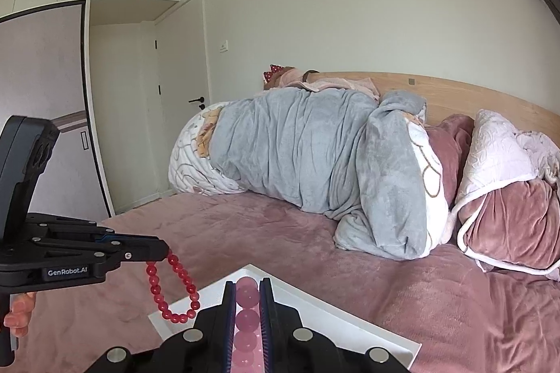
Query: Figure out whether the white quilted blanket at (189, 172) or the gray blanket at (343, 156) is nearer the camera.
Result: The gray blanket
